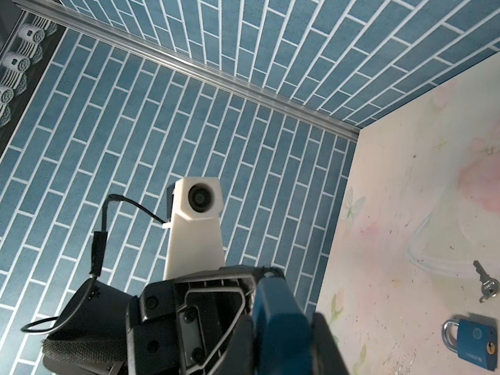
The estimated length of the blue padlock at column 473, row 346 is 6.0 cm.
